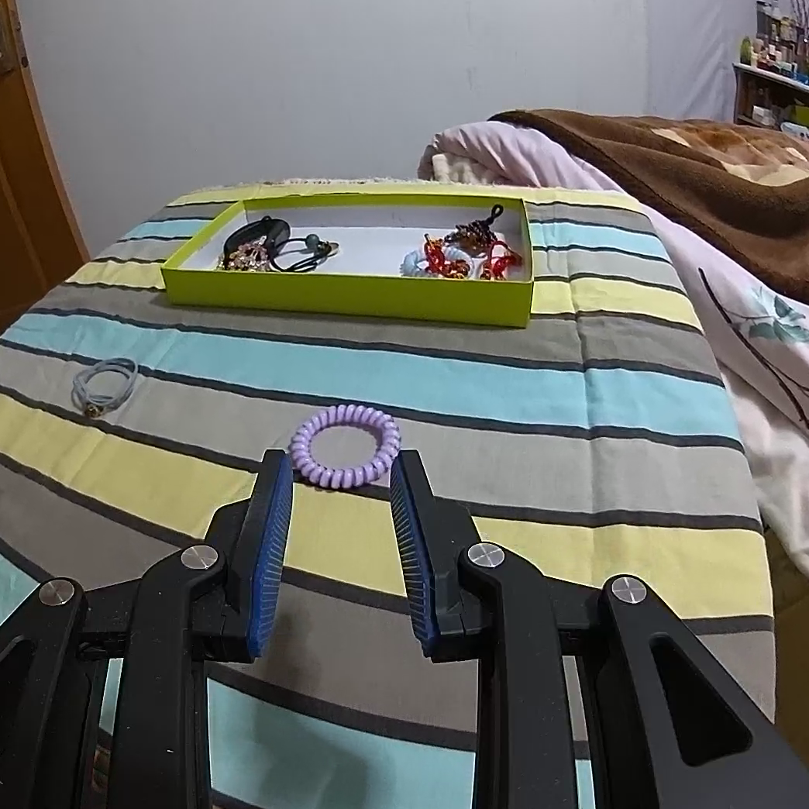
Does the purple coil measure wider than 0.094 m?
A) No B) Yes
A)
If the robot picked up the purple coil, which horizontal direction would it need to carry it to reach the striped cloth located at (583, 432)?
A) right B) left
A)
